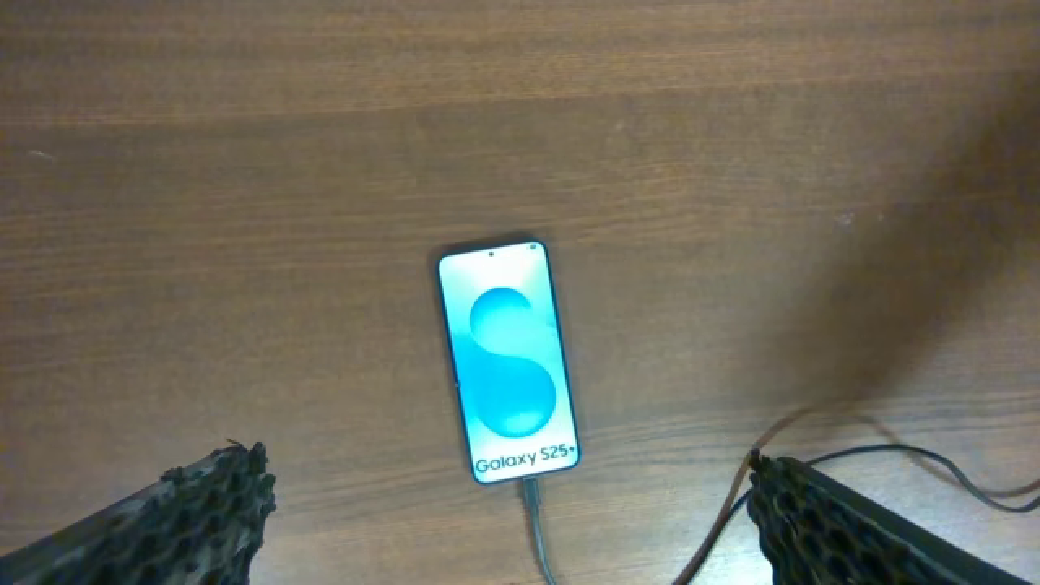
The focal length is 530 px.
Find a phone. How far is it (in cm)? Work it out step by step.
Location: (496, 278)
Edges: (490, 247), (528, 475)
Size in the image = √((528 - 490)² + (475 - 247)²) = 231 px
Real size ≈ 15.7 cm
Depth = focal length × real size / size in the image = 530 × 15.7 / 231 = 36.0 cm
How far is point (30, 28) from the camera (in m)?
0.33
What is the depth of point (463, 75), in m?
0.36
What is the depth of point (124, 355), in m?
0.34
